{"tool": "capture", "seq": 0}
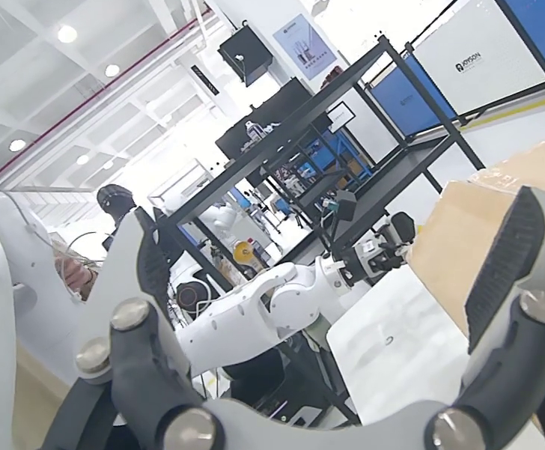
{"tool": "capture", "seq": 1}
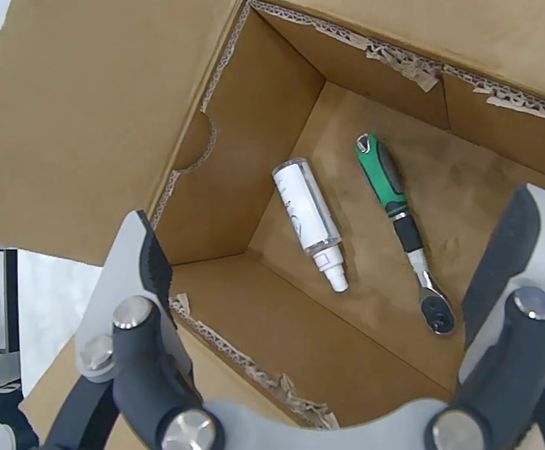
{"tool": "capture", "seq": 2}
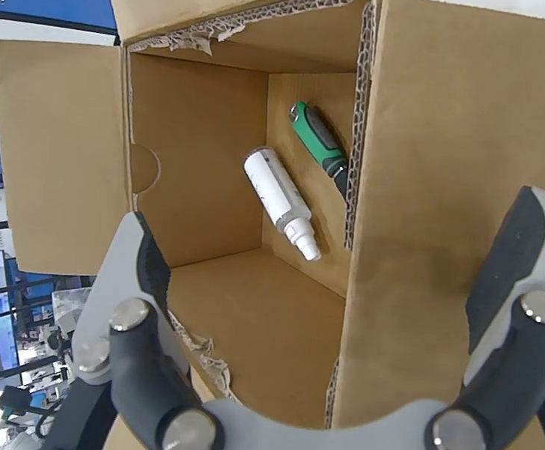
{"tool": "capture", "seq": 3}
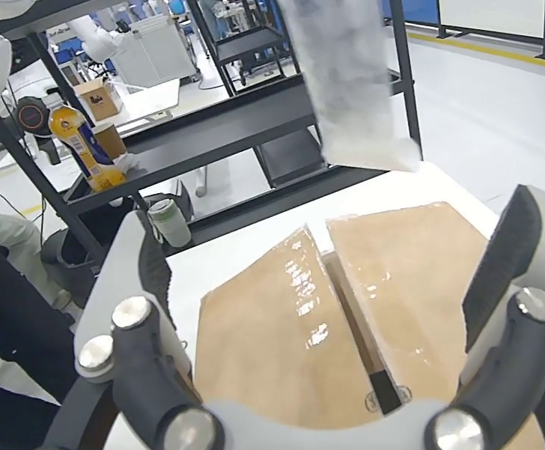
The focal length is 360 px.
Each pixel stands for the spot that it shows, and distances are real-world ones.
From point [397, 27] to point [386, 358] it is 27.5in.
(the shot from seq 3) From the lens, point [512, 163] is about 56.6in away.
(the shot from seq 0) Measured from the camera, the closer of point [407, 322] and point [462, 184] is point [462, 184].
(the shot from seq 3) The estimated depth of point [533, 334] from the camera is 2.7in.
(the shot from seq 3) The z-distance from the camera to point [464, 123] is 71.6in.
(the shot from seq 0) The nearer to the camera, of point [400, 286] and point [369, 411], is point [369, 411].
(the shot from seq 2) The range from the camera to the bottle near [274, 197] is 13.8in.
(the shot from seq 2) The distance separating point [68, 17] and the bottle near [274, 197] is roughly 121.5in.
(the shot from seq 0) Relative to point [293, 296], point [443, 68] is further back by 115.8in.
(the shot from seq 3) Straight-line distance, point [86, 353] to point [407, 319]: 7.2in.
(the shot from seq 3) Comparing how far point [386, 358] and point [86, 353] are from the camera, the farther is point [386, 358].
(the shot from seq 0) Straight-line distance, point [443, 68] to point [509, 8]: 46.5in.
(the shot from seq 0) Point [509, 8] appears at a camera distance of 92.8in.
